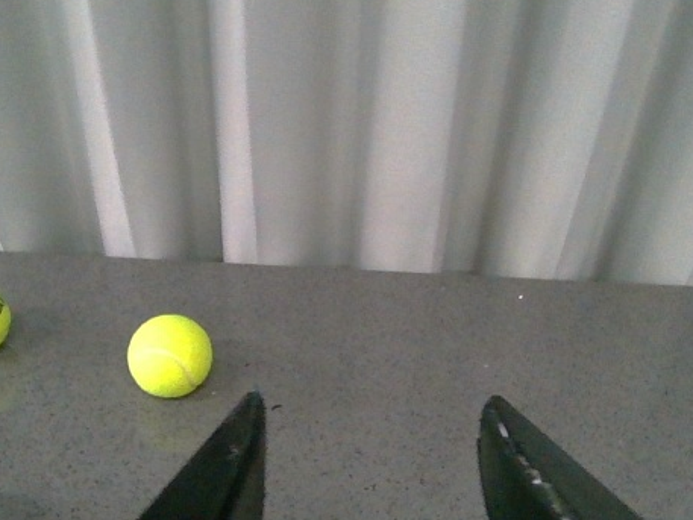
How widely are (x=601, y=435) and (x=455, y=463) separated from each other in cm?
12.8

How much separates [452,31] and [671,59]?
0.229m

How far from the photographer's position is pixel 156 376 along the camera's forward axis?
46.5 cm

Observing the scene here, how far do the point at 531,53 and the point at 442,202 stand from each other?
0.555ft

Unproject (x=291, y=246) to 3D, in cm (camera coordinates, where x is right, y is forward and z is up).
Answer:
(-6.3, 69.0, 1.5)

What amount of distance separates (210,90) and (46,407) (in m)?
0.338

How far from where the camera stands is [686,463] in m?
0.471

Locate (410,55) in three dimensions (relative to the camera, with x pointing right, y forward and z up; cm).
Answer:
(6.0, 58.1, 19.4)

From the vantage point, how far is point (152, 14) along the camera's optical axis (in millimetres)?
574

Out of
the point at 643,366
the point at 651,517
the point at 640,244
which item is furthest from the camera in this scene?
the point at 640,244

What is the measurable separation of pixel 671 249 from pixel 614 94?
0.205 meters

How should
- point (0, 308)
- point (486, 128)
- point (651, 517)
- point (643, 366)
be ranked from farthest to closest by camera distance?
point (486, 128) > point (643, 366) > point (0, 308) > point (651, 517)

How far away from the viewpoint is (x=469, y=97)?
2.011 feet

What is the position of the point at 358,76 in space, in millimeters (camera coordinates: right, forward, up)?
(12, 614, 185)

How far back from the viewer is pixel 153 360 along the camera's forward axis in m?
0.462

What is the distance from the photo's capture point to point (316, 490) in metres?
0.421

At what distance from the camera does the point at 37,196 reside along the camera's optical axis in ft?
2.207

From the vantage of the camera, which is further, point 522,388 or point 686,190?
point 686,190

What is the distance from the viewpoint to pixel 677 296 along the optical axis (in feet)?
2.257

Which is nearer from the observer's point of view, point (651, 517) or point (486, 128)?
point (651, 517)

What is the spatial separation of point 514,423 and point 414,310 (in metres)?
0.543

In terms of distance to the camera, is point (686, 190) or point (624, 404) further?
point (686, 190)

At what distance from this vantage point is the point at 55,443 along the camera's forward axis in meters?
0.442
